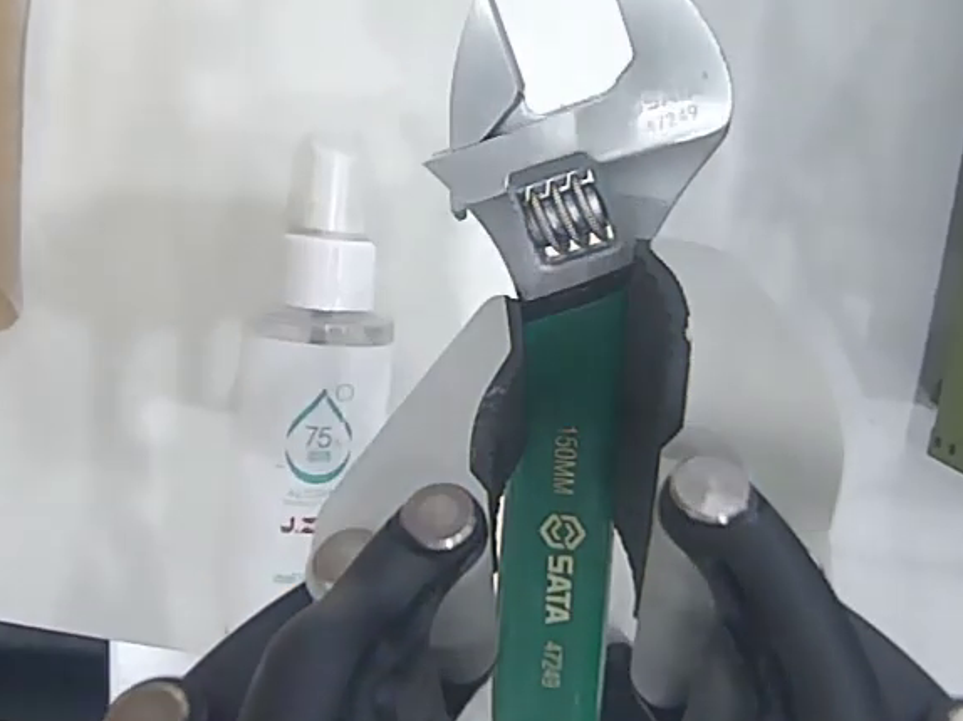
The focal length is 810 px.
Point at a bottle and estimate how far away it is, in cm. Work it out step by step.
Position in the image: (319, 351)
Endpoints: (240, 378), (387, 390)
Size in pixels = sqrt((387 - 240)^2 + (390 - 378)^2) = 147 px
True size: about 4.3 cm
Distance from the camera = focal length * true size / size in pixels = 810 * 4.3 / 147 = 23.7 cm
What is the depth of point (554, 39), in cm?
23.2
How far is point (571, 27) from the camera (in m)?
0.23
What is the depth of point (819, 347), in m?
0.85
